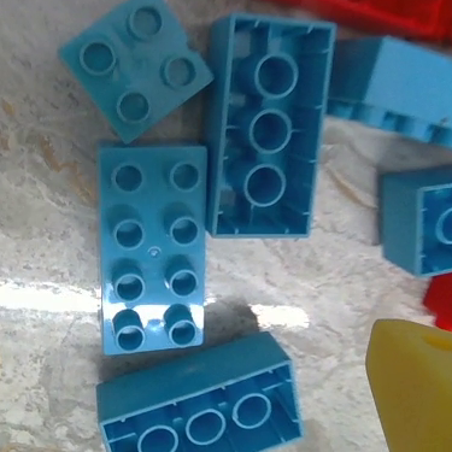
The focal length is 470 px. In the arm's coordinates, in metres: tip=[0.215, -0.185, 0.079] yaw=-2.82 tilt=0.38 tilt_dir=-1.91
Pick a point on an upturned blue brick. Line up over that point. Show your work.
Upturned blue brick: pixel (199, 409)
Going straight down, the gripper lands at: (142, 262)
Gap right in the picture ≈ 0.017 m
Gap up in the picture ≈ -0.050 m
Picture right, in the arm's axes = (cos(yaw), sin(yaw)) = (cos(-2.82), sin(-2.82)) = (-0.949, -0.316)
Picture up, in the arm's axes = (-sin(yaw), cos(yaw)) = (0.316, -0.949)
Move = gap right * picture right + gap up * picture up = 0.017 * (-0.949, -0.316) + (-0.050) * (0.316, -0.949) = (-0.032, 0.042) m
Target = tip + move = (0.215, -0.185) + (-0.032, 0.042) = (0.183, -0.143) m
Length of the move = sqrt((-0.032)^2 + 0.042^2) = 0.053 m
Lined up already (within 0.02 m)? 0.053 >= 0.02, so no
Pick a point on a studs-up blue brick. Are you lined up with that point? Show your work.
Studs-up blue brick: pixel (153, 246)
Going straight down, the gripper lands at: (142, 262)
Gap right in the picture ≈ 0.004 m
Gap up in the picture ≈ 0.005 m
Picture right, in the arm's axes = (cos(yaw), sin(yaw)) = (cos(-2.82), sin(-2.82)) = (-0.949, -0.316)
Picture up, in the arm's axes = (-sin(yaw), cos(yaw)) = (0.316, -0.949)
Move = gap right * picture right + gap up * picture up = 0.004 * (-0.949, -0.316) + 0.005 * (0.316, -0.949) = (-0.002, -0.006) m
Target = tip + move = (0.215, -0.185) + (-0.002, -0.006) = (0.213, -0.191) m
Length of the move = sqrt((-0.002)^2 + (-0.006)^2) = 0.006 m
Lined up (within 0.02 m)? 0.006 < 0.02, so yes
